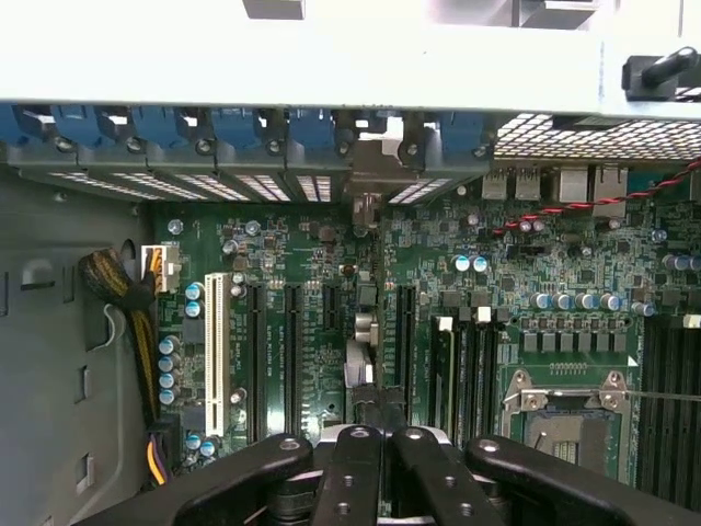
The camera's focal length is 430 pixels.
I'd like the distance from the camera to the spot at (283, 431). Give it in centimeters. 23.7cm
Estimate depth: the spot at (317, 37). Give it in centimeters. 8.5cm
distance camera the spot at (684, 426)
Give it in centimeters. 24.8cm
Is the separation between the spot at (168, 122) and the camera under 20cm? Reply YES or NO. YES
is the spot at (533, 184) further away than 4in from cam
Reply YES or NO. YES
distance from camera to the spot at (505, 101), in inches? 3.4in
